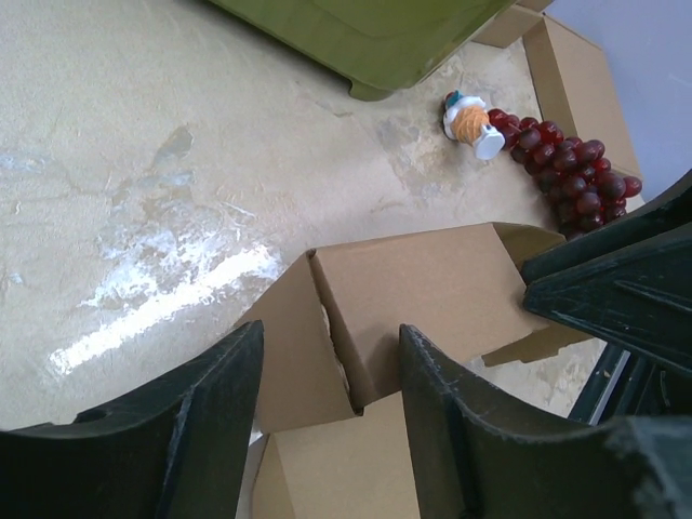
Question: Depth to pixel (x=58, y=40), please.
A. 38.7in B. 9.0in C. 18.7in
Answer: B

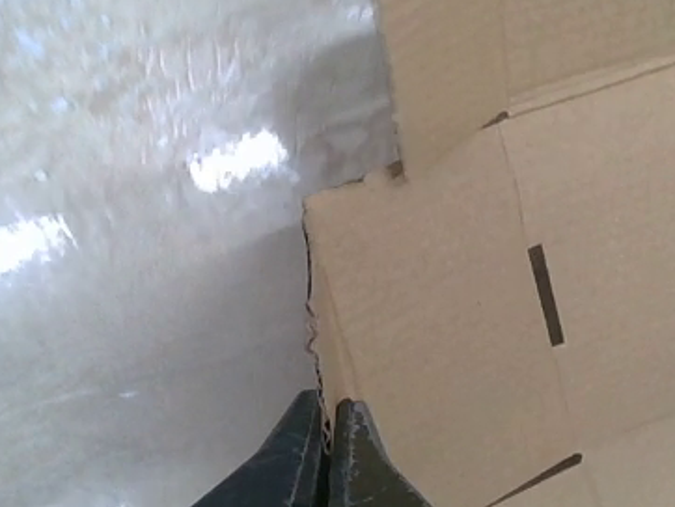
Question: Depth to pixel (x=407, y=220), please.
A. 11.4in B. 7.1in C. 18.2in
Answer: B

